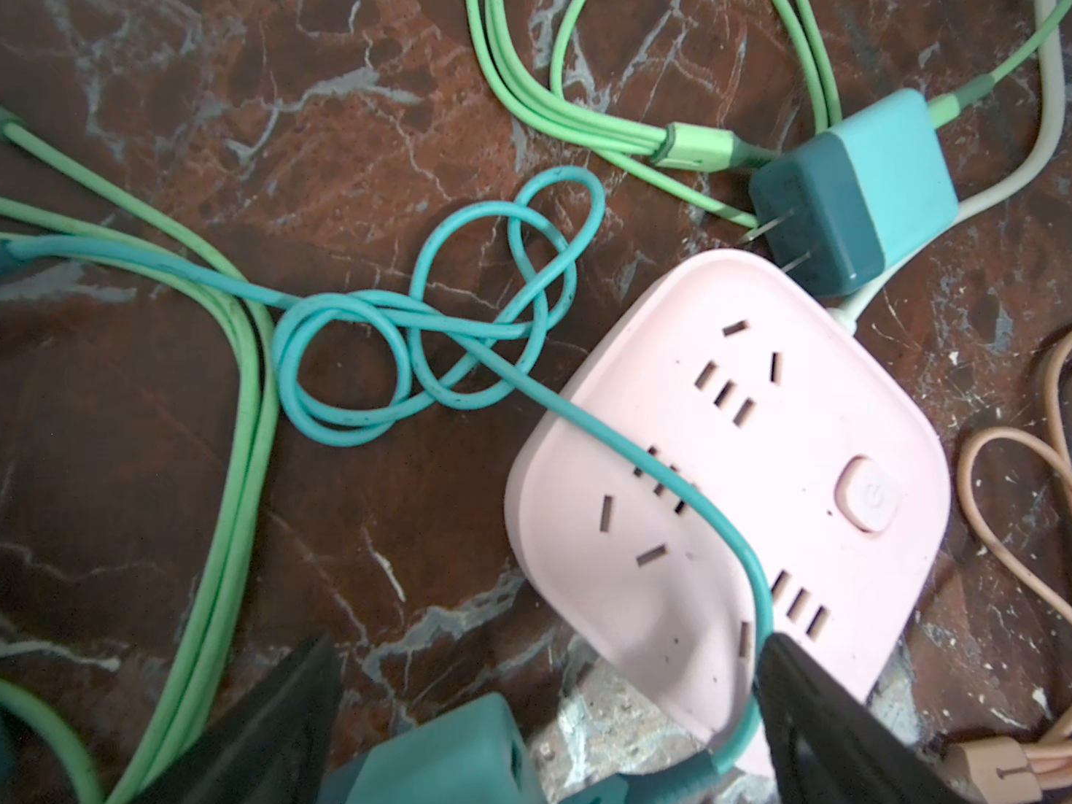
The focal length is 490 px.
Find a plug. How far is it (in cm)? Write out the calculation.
Pixel: (855, 195)
Edge pixels: (823, 132), (896, 262)
Size in the image = sqrt((896 - 823)**2 + (262 - 132)**2) = 149 px
Real size ~ 4.0 cm
Depth = focal length * real size / size in the image = 490 * 4.0 / 149 = 13.2 cm
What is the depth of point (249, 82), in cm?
13.4
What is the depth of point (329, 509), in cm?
12.5
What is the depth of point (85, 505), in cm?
11.4
